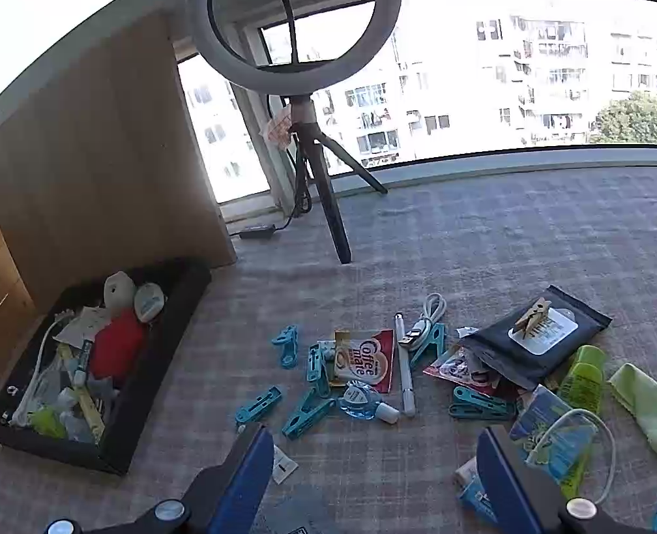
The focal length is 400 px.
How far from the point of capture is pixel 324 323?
444 mm

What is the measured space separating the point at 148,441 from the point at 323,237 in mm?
367

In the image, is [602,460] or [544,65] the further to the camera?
[544,65]

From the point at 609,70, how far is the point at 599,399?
1.818 ft

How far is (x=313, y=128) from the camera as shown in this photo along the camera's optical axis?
505 millimetres

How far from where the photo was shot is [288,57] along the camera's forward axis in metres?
0.564

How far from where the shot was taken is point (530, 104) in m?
0.562

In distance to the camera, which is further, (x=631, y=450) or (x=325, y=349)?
(x=325, y=349)

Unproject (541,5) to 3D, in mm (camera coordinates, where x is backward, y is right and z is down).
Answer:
(-456, 302, -419)

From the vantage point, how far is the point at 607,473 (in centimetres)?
21.8

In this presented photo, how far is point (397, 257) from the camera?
50.2cm

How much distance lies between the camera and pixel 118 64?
0.491 metres

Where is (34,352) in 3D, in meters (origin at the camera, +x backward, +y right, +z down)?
(-0.567, -0.535, 0.126)

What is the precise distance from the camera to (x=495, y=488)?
0.085 meters

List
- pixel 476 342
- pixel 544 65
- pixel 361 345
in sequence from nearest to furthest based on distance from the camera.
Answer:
1. pixel 476 342
2. pixel 361 345
3. pixel 544 65

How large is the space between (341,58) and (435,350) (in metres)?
0.347

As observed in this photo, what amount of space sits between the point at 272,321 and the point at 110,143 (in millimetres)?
395
